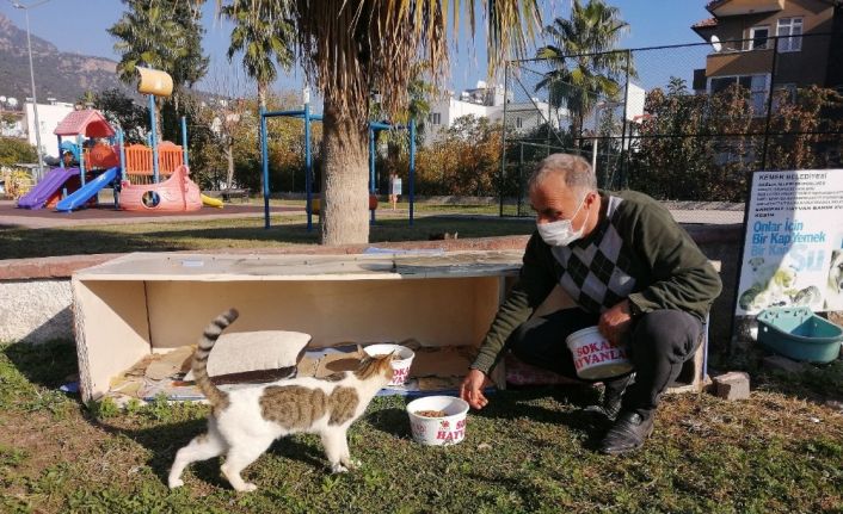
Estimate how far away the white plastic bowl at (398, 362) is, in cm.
352.3
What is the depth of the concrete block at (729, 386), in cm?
333.2
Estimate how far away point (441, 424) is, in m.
2.787
